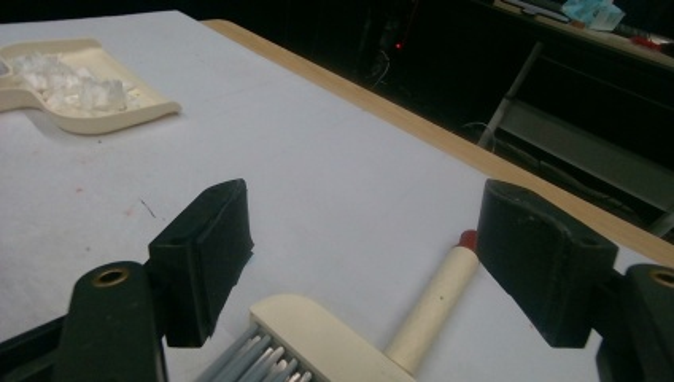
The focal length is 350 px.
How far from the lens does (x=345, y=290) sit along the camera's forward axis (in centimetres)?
23.7

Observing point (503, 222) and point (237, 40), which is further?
point (237, 40)

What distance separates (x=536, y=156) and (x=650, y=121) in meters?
0.40

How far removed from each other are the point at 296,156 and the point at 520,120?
1.45 meters

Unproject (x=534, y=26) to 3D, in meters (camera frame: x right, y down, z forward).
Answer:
(0.528, -0.437, 0.911)

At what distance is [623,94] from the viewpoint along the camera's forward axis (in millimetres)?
1235

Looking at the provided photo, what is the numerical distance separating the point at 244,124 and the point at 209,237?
312 millimetres

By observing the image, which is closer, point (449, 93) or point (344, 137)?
point (344, 137)

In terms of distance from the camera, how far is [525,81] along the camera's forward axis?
1416 millimetres

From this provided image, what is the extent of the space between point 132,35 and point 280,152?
0.32 metres

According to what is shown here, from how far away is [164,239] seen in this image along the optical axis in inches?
2.63

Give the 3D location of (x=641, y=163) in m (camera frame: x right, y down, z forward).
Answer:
(1.155, -0.104, 1.298)

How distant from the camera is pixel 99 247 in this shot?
22.2 centimetres

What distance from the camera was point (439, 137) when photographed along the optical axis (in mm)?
471

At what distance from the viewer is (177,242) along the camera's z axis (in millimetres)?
66

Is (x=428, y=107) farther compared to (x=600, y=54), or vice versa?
(x=428, y=107)

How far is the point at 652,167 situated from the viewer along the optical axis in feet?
4.21
